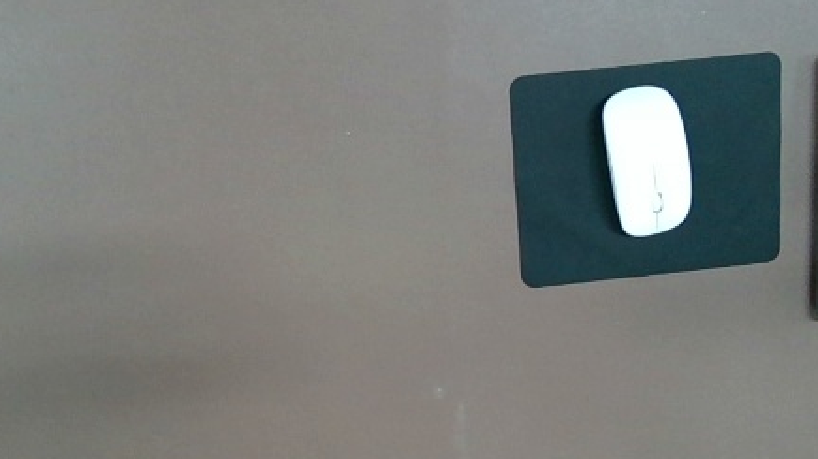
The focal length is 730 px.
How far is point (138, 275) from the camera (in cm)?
56.2
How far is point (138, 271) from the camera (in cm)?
56.1
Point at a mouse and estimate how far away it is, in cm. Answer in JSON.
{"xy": [642, 119], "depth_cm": 53.5}
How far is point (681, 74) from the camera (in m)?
0.546
